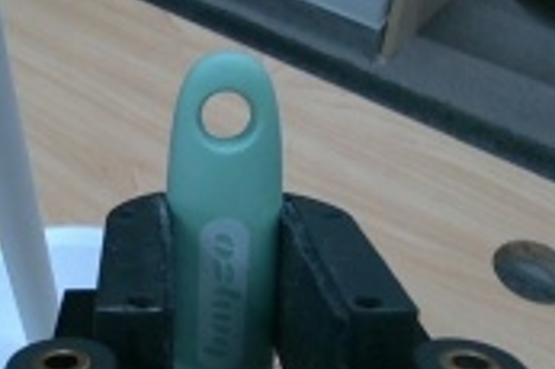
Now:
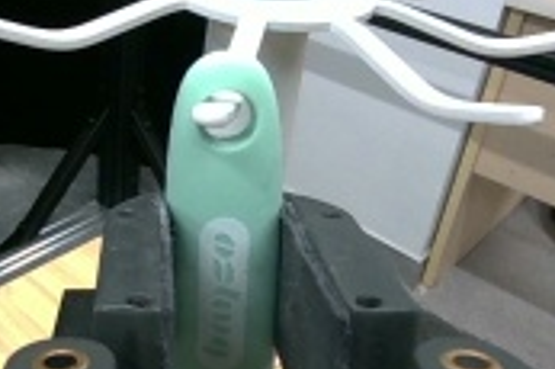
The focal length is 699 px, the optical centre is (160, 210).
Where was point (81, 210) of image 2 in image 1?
hidden
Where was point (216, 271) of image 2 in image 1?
moved
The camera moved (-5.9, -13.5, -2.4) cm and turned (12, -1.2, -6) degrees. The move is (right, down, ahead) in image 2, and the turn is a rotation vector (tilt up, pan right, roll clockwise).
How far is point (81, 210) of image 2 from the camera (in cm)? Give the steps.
In image 1: hidden, so can't triangulate
Estimated depth ≈ 194.9 cm
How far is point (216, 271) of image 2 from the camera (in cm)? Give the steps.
In image 1: it moved, so can't triangulate
Estimated depth ≈ 10.4 cm
